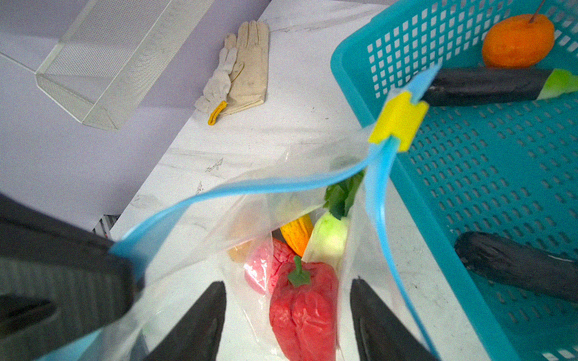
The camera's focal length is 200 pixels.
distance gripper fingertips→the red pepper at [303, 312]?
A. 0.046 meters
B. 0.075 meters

B

